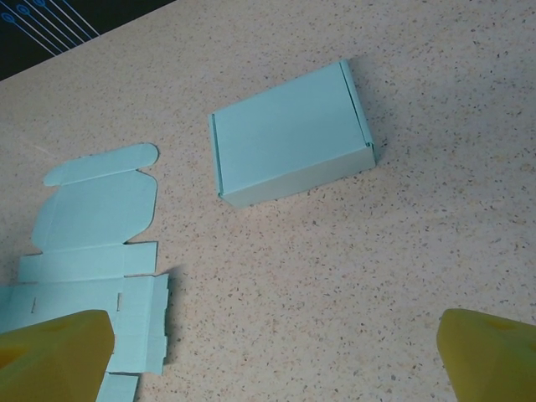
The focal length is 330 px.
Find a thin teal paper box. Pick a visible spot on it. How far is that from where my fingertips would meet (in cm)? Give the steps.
Where the fingertips would meet: pixel (274, 326), depth ≈ 9.3 cm
Thin teal paper box: pixel (296, 137), depth ≈ 30.8 cm
Forward = object depth - fingertip depth = 30.8 - 9.3 = 21.5 cm
Right of the fingertips ≈ 2.5 cm
Down from the fingertips ≈ -9.7 cm
Straight-line distance = √(forward² + right² + down²) = √(21.5² + 2.5² + (-9.7)²) = 23.7 cm
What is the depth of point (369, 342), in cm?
26.7
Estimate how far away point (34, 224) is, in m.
0.478
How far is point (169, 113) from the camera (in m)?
0.446
